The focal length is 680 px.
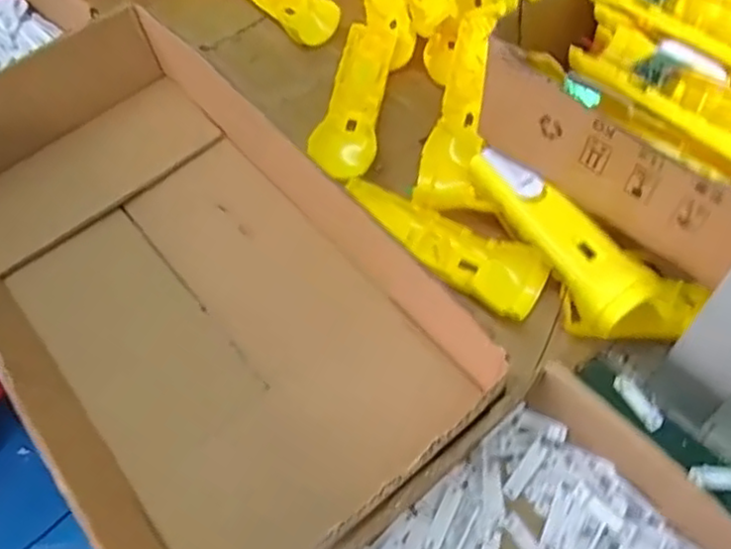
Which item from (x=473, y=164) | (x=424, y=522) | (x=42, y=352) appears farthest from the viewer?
(x=473, y=164)

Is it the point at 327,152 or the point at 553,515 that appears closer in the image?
the point at 553,515

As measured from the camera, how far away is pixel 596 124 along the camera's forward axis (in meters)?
0.404

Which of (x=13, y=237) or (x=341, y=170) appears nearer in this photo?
(x=341, y=170)

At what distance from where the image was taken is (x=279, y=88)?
59.9 centimetres

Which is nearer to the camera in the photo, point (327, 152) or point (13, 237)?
point (327, 152)

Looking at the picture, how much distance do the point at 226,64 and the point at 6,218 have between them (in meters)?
0.235

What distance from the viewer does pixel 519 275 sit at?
468 mm

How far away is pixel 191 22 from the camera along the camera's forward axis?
660 millimetres

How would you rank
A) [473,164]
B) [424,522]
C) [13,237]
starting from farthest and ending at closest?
[13,237] > [473,164] > [424,522]

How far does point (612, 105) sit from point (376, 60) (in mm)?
226

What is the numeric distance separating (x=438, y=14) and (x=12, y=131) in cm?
36.8

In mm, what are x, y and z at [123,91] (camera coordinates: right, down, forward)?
(-209, -158, 586)

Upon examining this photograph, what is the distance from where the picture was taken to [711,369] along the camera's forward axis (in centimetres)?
37.4

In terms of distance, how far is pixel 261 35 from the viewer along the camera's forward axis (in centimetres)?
63.4

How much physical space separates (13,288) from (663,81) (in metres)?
0.469

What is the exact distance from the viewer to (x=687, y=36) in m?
0.428

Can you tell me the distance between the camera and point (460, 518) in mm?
388

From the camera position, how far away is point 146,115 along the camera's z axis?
0.596m

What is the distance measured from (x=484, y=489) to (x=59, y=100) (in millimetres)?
450

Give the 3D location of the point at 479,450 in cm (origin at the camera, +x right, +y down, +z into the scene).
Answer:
(6.8, 10.5, 40.6)

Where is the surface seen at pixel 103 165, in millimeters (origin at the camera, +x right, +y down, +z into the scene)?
(-235, -97, 609)

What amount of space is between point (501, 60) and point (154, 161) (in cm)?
34.4
